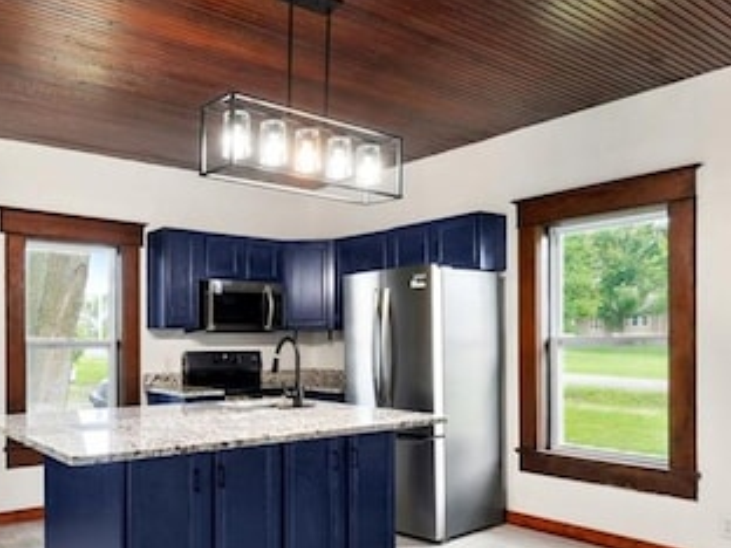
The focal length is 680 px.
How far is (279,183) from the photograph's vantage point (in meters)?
3.16

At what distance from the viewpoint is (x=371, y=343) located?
4810mm

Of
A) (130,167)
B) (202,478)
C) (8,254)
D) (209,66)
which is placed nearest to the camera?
(202,478)

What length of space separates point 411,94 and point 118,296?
258 cm

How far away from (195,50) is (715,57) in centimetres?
269

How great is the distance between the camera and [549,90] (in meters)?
4.43

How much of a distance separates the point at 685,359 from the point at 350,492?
2.13 m

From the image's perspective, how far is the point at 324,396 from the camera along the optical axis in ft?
19.7

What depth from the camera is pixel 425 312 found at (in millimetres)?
4551

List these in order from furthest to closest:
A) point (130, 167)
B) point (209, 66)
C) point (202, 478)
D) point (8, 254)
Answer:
point (130, 167) > point (8, 254) > point (209, 66) > point (202, 478)

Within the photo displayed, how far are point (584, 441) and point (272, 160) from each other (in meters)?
3.03

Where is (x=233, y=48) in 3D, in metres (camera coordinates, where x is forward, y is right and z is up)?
(3.45, -0.68, 1.12)

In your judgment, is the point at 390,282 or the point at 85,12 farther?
the point at 390,282

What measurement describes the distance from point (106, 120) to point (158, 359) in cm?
192

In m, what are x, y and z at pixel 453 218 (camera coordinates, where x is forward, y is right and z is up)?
(5.07, 0.56, 0.37)

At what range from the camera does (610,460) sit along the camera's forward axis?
4.52 m

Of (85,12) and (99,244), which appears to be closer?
(85,12)

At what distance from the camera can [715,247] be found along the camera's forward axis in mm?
4205

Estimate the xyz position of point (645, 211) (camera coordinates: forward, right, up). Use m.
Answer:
(4.55, 1.60, 0.34)

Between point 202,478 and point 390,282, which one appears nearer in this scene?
point 202,478

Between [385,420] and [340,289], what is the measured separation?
270 cm

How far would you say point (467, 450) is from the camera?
182 inches

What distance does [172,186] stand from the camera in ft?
18.0
